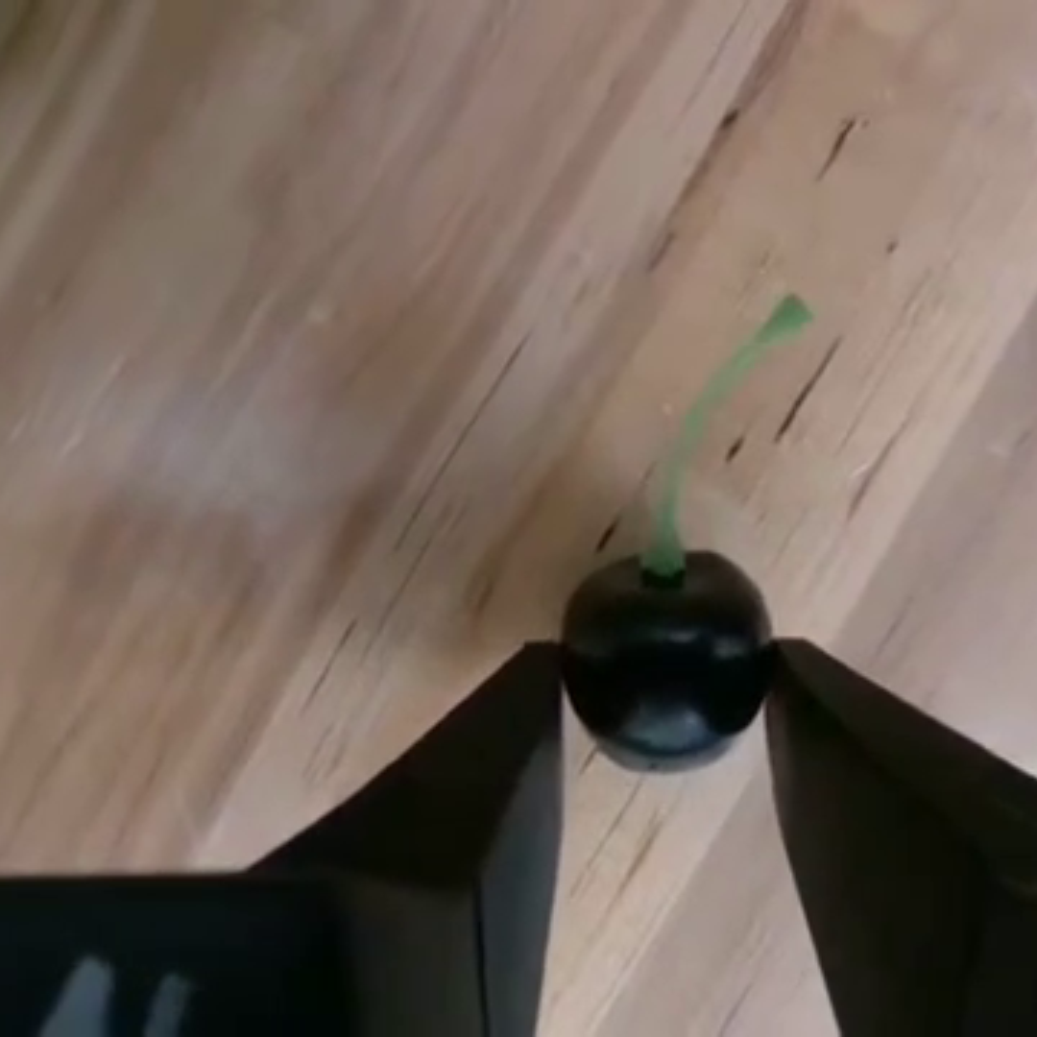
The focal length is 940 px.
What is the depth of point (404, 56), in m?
0.103
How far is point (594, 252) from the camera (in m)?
0.109
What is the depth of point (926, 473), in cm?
11.9
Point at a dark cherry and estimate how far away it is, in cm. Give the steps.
Position in the image: (669, 652)
Endpoints: (660, 577), (677, 769)
Size in the image = √((677 - 660)² + (769 - 577)²) = 193 px
Physical size ≈ 2.1 cm
Distance = focal length × physical size / size in the image = 940 × 2.1 / 193 = 10.2 cm
